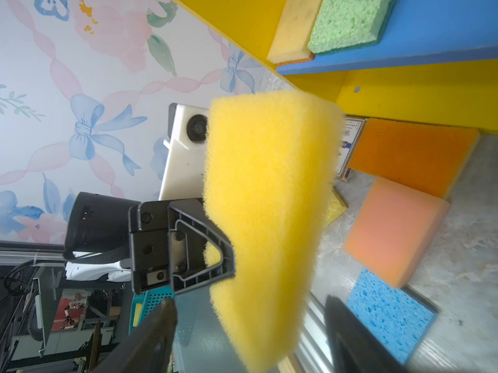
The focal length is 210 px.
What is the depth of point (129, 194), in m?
0.603
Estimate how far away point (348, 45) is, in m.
0.190
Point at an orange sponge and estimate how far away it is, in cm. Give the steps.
Position in the image: (400, 216)
Endpoints: (371, 271), (414, 189)
Span in pixels = √((414 − 371)² + (271 − 189)²) = 93 px
Physical span ≈ 9.9 cm
Distance = focal length × physical span ÷ span in pixels = 210 × 9.9 ÷ 93 = 22.4 cm
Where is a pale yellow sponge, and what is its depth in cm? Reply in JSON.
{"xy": [274, 132], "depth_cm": 8.4}
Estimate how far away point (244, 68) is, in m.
0.619
